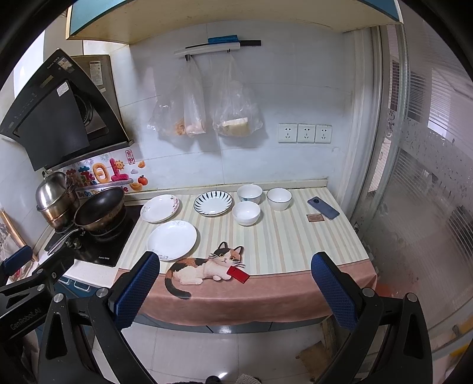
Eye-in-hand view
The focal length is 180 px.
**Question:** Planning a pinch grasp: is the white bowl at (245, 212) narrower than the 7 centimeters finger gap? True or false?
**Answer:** False

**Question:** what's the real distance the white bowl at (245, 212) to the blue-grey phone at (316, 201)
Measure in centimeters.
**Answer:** Best guess: 35.1 centimeters.

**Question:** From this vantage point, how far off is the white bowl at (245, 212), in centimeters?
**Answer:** I'd say 79.7 centimeters.

